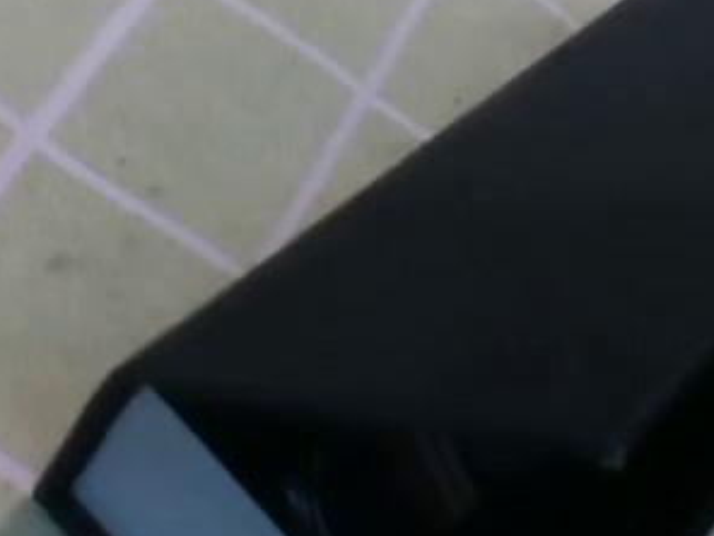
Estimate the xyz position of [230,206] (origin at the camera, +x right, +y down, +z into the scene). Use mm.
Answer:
(-20, -10, 228)

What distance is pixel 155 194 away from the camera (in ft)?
0.732

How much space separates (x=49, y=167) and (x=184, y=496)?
0.070m

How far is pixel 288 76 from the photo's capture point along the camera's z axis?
24.7 centimetres

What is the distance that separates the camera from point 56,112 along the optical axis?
0.223m

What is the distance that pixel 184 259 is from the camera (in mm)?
219

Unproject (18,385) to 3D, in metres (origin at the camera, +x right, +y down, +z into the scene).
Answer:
(-0.046, 0.016, 0.197)

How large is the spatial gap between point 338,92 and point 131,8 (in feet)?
0.123

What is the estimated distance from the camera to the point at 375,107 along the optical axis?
252 millimetres

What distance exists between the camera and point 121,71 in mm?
232

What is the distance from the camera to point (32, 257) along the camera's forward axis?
8.20 inches

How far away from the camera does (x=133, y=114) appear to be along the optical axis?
0.229 meters

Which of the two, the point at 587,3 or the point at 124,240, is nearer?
the point at 124,240

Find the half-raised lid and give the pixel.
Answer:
[580,266]

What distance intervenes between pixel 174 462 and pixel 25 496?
3.4 centimetres
